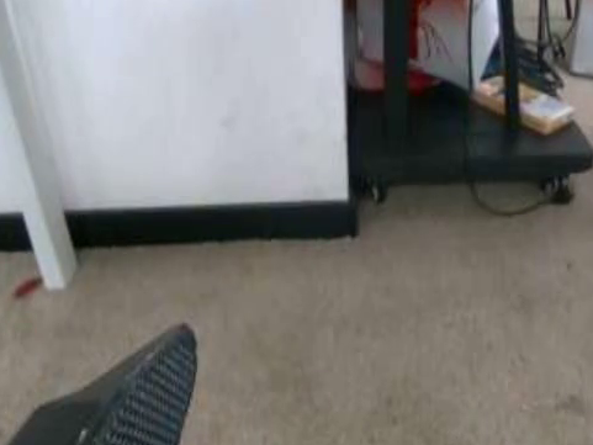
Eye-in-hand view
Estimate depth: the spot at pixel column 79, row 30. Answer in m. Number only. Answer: 0.860
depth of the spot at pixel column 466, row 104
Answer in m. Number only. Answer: 1.092
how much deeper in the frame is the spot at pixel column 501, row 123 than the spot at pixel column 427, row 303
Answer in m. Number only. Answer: 0.225
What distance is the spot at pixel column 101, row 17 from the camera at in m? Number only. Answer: 0.852
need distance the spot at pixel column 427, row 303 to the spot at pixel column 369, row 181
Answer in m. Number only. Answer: 0.259
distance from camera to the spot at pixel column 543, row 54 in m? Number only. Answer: 1.370
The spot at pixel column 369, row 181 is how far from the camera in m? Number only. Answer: 1.019
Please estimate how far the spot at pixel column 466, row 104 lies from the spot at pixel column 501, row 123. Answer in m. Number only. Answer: 0.084
